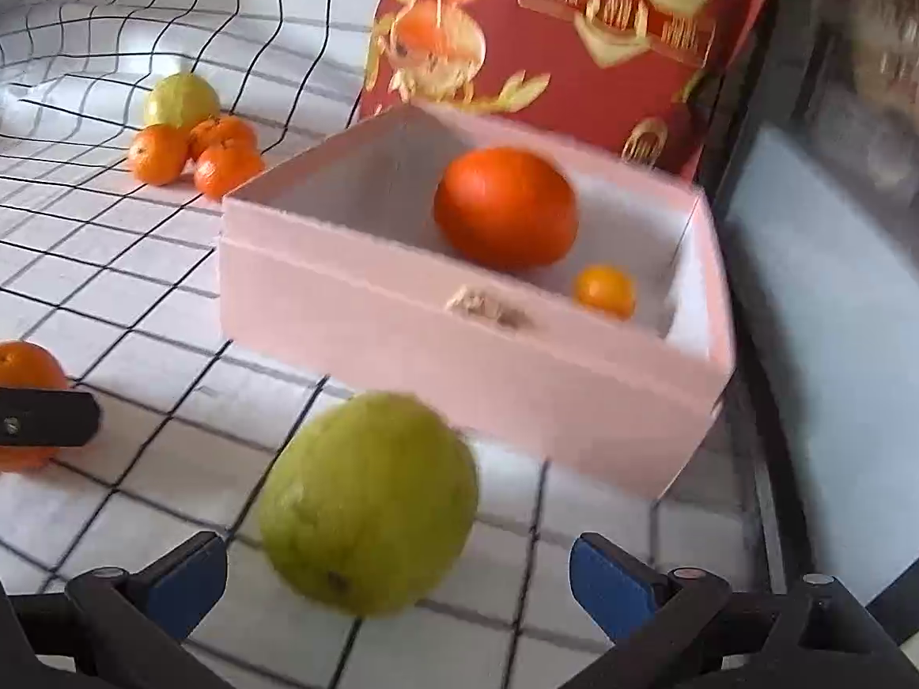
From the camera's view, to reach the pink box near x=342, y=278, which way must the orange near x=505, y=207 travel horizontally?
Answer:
left
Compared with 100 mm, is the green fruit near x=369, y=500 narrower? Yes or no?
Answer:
Yes.
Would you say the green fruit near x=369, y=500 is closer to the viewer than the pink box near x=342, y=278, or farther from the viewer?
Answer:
closer
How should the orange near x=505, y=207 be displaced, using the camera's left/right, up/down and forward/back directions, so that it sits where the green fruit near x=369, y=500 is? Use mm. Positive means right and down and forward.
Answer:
-61, 120, -146
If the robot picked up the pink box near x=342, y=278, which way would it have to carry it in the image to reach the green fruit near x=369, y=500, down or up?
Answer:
down
